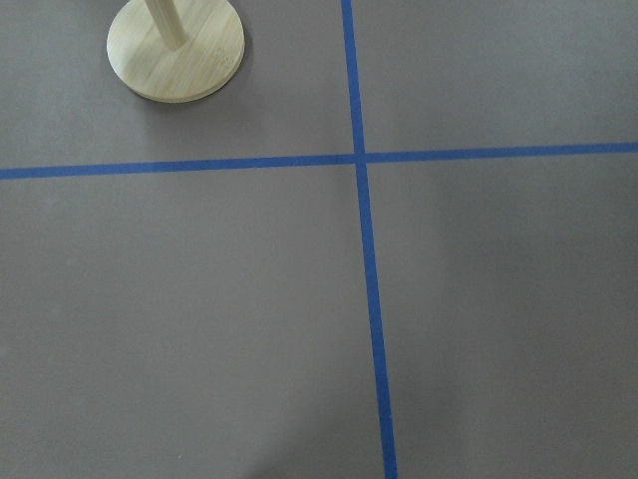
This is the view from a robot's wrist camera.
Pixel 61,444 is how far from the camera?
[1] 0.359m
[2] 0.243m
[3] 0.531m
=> [1] 0.359m
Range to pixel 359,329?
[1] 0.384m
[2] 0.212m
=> [1] 0.384m
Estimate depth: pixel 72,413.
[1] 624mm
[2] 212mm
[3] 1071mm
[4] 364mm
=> [4] 364mm
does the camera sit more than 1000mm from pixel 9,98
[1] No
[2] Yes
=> [1] No
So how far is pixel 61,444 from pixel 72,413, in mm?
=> 24mm
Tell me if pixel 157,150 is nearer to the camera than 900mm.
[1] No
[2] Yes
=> [2] Yes
